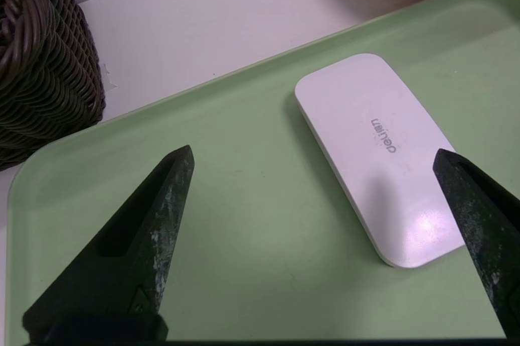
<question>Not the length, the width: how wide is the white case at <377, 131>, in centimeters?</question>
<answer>6.1</answer>
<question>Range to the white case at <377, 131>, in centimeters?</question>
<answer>17.6</answer>
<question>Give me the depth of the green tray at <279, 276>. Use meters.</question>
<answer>0.183</answer>
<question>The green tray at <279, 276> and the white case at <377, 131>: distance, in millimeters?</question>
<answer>97</answer>
